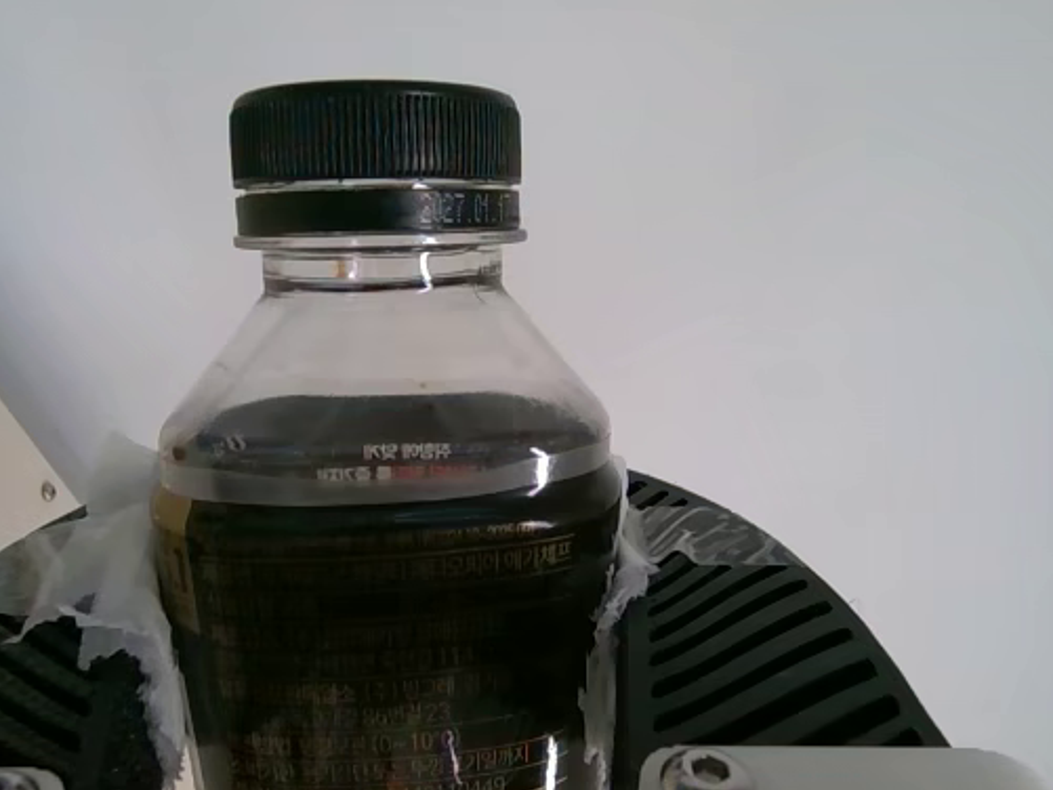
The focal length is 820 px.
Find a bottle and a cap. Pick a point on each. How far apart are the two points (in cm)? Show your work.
Bottle: at (389, 494), depth ≈ 8.7 cm
Cap: at (413, 158), depth ≈ 9.3 cm
Gap across the image ≈ 3.8 cm
Depth gap = 9.3 − 8.7 = 0.6 cm
Straight-line distance = √(gap across the image² + depth gap²) = √(3.8² + 0.6²) = 3.8 cm
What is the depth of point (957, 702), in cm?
91.7
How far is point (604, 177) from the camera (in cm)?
49.7
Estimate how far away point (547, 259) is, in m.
0.535
